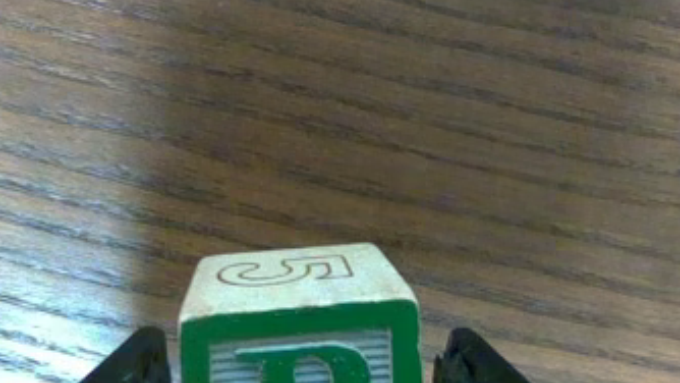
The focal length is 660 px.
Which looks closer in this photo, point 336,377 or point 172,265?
point 336,377

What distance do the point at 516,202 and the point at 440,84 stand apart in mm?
24

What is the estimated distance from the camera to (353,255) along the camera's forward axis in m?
0.10

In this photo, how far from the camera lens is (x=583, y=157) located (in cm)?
11.7

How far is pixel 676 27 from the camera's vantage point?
11.6 cm

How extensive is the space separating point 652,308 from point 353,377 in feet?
0.22

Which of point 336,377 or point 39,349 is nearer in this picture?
point 336,377

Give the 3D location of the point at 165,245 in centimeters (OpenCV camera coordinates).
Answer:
(-2.9, 0.9, 10.9)

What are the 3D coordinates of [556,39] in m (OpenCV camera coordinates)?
(0.037, -0.026, 0.113)

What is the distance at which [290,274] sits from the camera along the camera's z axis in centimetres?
9.6

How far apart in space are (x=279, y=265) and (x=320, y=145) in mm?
22

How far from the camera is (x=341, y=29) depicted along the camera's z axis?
0.11 m

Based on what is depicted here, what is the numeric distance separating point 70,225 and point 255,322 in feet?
0.15

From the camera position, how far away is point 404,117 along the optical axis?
0.11 metres

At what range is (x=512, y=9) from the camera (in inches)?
4.39

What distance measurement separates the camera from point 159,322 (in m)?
0.11

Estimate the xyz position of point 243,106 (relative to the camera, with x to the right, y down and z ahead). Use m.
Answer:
(-0.016, -0.014, 0.108)

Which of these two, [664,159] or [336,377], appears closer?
[336,377]

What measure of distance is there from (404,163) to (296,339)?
42 millimetres

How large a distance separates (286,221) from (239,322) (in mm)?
33

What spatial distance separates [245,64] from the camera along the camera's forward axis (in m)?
0.11
